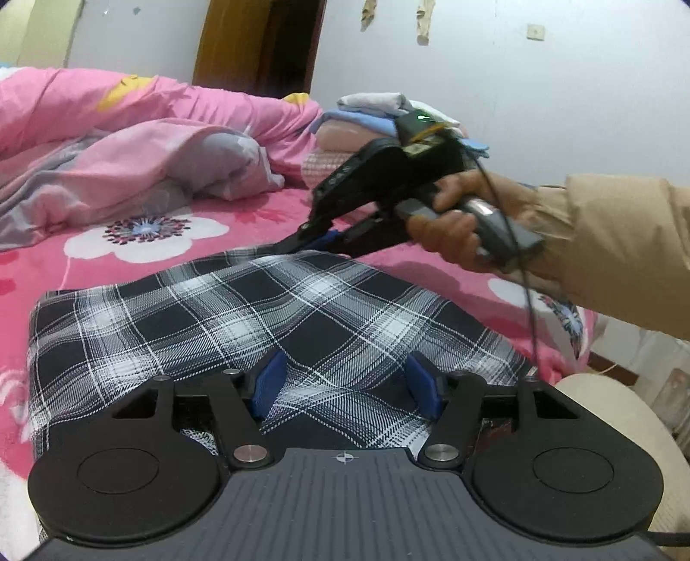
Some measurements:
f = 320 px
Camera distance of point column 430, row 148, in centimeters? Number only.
25.5
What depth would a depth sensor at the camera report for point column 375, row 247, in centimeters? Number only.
32.9
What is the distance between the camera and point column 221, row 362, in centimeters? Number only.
13.2
